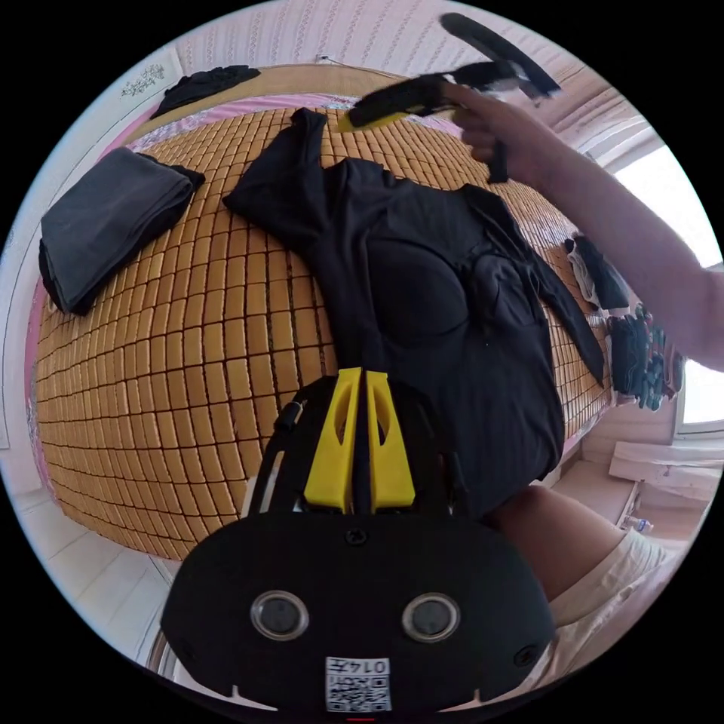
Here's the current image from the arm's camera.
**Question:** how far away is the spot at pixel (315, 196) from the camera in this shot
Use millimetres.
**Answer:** approximately 235 millimetres

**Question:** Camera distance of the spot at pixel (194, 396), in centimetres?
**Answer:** approximately 19.7 centimetres

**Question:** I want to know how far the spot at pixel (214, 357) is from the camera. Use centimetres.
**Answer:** approximately 20.6 centimetres

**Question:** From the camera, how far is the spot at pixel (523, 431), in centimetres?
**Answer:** approximately 30.3 centimetres

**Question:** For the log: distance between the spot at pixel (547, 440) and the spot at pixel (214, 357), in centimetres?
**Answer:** approximately 57.8 centimetres

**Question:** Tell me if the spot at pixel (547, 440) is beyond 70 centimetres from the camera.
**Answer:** nope

